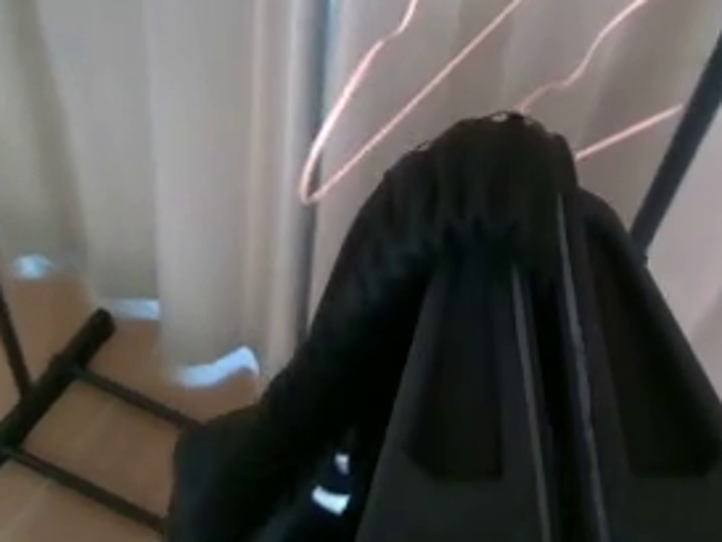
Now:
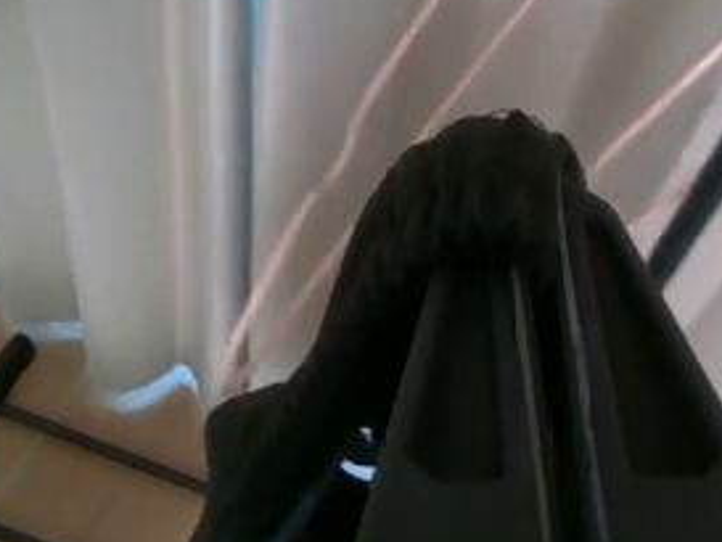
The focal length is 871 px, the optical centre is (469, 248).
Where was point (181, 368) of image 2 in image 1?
[243, 349]
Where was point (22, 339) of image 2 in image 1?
[103, 315]
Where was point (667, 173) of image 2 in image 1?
hidden
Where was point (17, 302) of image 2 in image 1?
[103, 281]
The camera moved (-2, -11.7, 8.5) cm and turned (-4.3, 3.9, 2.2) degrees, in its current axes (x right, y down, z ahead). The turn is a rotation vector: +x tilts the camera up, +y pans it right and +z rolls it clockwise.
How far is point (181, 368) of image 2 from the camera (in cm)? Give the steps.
In image 1: (243, 349)
Lens distortion: small
Without the rotation = (243, 349) rotated by (4.3, -3.9, -2.2) degrees = (183, 294)
Parallax in y = 294 − 368 = -74 px
Pixels from centre = 294 − 248 = 46 px
Depth = (focal length × move down − pixels from centre × move ahead) / parallax = (871 × (-11.7) − 46 × 8.5) / (-74) = (-10190.7 − 391) / (-74) = -10581.7 / (-74) = 143.0 cm
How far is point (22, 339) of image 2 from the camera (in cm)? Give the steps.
In image 1: (103, 315)
Lens distortion: small
Without the rotation = (103, 315) rotated by (4.3, -3.9, -2.2) degrees = (34, 266)
Parallax in y = 266 − 339 = -73 px
Pixels from centre = 266 − 248 = 18 px
Depth = (focal length × move down − pixels from centre × move ahead) / parallax = (871 × (-11.7) − 18 × 8.5) / (-73) = (-10190.7 − 153) / (-73) = -10343.7 / (-73) = 141.7 cm
